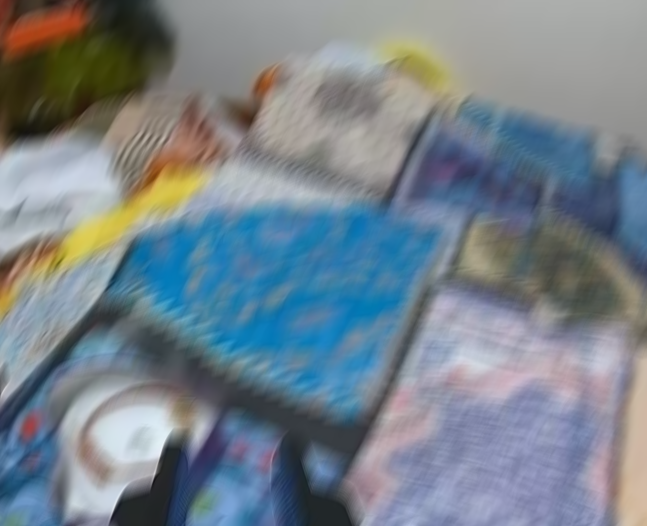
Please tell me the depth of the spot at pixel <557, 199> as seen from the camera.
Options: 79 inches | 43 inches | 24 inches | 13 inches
24 inches
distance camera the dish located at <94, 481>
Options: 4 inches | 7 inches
7 inches
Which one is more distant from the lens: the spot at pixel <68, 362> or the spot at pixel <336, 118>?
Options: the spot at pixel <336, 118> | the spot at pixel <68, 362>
the spot at pixel <336, 118>
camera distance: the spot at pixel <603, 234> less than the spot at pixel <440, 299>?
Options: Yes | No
No
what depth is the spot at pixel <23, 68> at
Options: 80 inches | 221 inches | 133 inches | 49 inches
49 inches
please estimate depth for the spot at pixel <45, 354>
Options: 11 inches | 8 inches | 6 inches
11 inches
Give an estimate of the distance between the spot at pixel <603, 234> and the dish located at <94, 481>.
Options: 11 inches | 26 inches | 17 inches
26 inches
